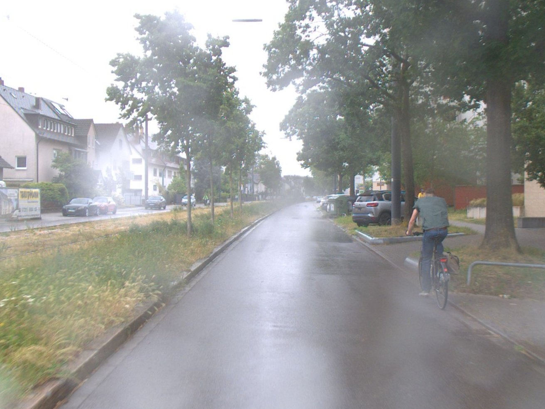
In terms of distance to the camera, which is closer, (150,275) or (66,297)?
(66,297)

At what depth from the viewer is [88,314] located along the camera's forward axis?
6.81 meters

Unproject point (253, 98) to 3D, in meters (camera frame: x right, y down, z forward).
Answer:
(-1.15, -6.01, 39.84)

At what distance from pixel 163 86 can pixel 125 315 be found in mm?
11320

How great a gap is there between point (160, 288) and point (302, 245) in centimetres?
1016

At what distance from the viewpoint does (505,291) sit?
1069 cm

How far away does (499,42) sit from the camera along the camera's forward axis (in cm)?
1199

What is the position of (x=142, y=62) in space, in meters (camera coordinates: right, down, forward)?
(-3.69, -3.83, 19.05)

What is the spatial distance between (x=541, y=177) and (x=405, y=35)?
17.1 m

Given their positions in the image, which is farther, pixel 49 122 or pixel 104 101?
pixel 49 122

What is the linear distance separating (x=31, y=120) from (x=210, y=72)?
174ft

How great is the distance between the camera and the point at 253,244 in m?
20.4

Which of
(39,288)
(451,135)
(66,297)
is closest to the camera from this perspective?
(66,297)

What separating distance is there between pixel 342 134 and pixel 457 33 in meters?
27.8

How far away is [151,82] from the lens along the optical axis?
19252mm

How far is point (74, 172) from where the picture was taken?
69.1 metres

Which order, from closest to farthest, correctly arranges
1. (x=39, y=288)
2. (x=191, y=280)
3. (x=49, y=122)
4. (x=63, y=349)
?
1. (x=63, y=349)
2. (x=39, y=288)
3. (x=191, y=280)
4. (x=49, y=122)

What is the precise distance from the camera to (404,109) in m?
23.7

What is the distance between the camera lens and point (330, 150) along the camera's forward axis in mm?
48842

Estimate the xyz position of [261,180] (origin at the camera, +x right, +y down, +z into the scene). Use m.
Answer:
(-1.22, -2.50, 74.65)

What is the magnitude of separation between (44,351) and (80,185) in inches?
2459

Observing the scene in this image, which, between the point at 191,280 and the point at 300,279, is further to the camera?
the point at 300,279

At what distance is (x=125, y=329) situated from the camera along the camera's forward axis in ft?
23.7
